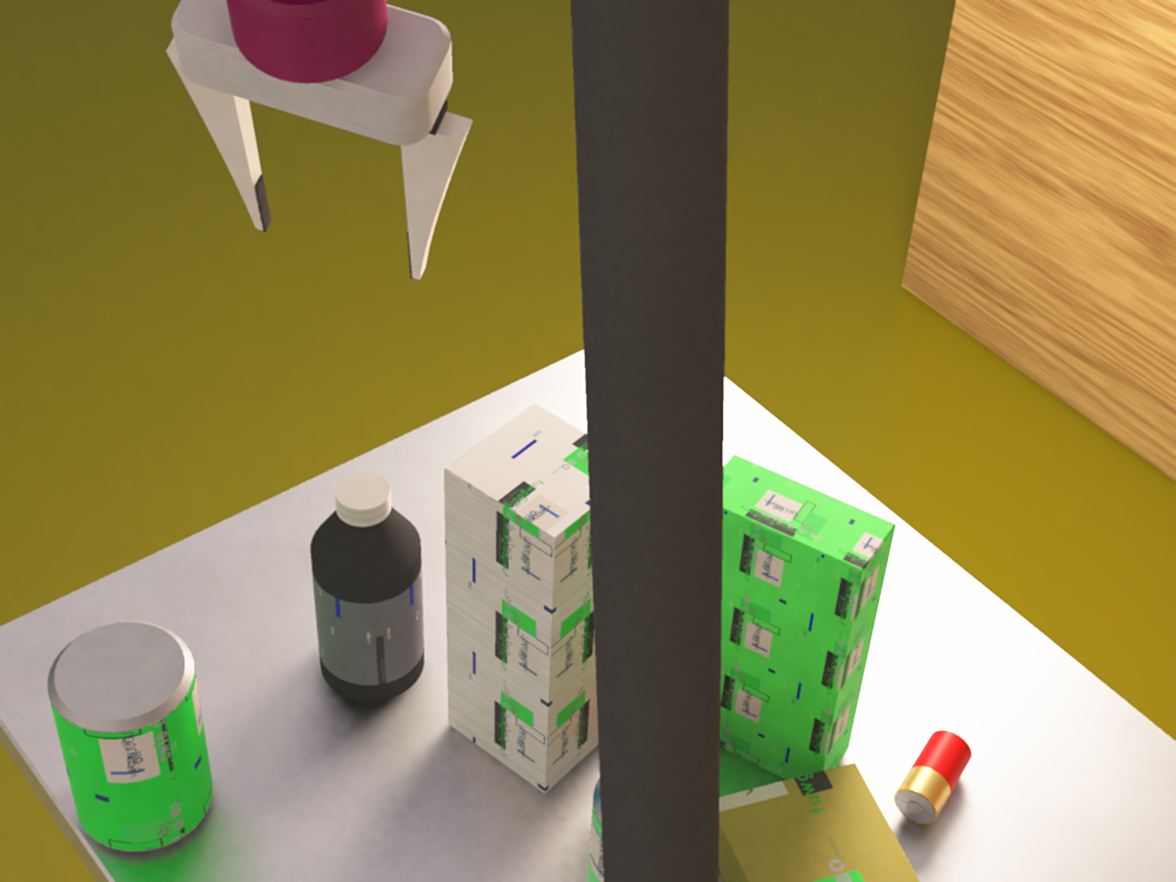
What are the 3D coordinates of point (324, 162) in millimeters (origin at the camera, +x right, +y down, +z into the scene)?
(-393, -416, 2822)

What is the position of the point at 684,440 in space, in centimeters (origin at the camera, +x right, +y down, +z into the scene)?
(2.8, 0.0, 54.8)

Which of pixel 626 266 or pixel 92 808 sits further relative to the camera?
pixel 92 808

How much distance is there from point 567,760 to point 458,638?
0.10 m

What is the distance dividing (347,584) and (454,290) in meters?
1.60

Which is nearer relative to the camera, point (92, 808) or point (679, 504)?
point (679, 504)

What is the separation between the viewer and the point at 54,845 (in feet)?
6.29

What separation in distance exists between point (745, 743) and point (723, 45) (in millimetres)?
643

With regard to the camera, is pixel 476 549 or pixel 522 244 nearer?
pixel 476 549

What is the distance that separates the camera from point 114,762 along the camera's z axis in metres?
0.96

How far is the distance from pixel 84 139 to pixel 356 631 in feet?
6.46

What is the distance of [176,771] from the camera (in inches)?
38.83

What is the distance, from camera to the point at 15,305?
2.55 metres

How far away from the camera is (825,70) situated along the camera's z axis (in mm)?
3069

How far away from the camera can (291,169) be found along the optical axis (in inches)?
110.45

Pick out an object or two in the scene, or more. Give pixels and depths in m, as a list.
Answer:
- battery (933,776): 1.045 m
- bottle (367,593): 1.038 m

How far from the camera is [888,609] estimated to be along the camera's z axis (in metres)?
1.17

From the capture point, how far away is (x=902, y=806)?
1.05 m
